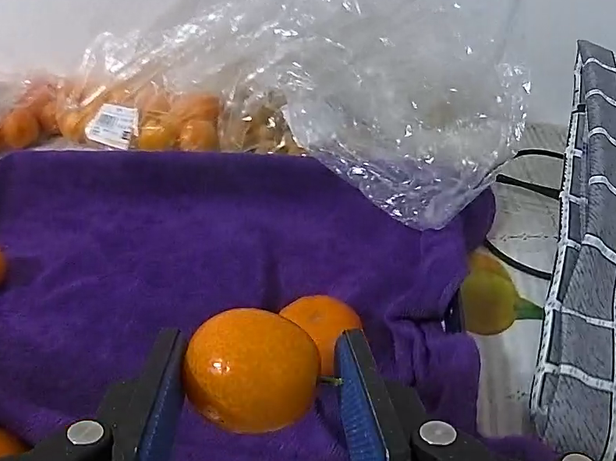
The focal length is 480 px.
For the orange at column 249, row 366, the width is 0.03 meters.
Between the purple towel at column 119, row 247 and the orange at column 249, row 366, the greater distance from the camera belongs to the purple towel.
